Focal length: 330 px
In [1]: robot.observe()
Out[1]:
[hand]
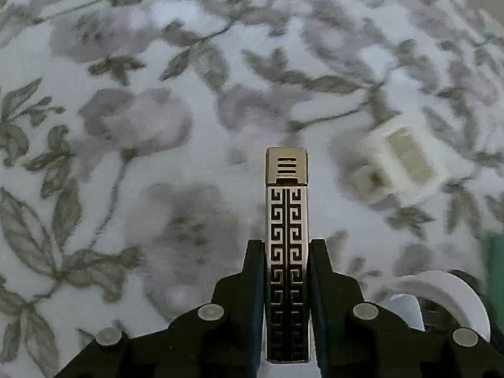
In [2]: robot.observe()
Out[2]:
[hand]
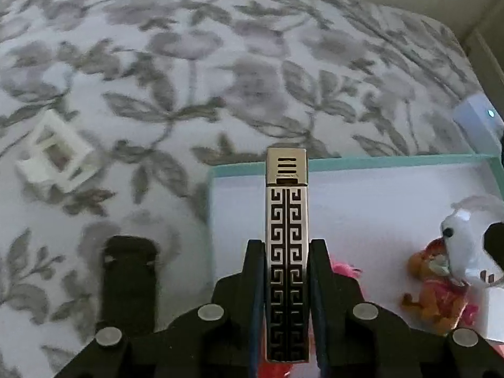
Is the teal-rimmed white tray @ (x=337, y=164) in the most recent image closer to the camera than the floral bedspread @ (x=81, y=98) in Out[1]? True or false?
false

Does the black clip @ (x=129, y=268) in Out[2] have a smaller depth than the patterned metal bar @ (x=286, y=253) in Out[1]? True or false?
false

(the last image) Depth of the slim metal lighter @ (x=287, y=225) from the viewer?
about 11.6 centimeters

